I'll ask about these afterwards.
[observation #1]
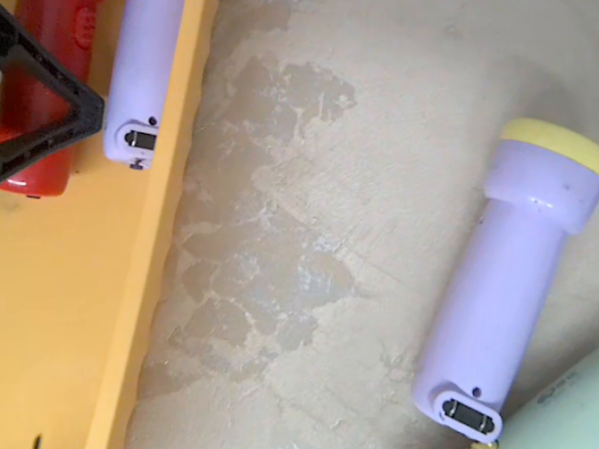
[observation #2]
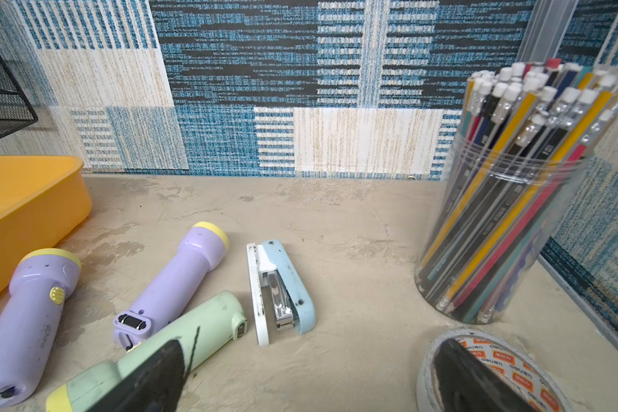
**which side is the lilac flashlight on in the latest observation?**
left

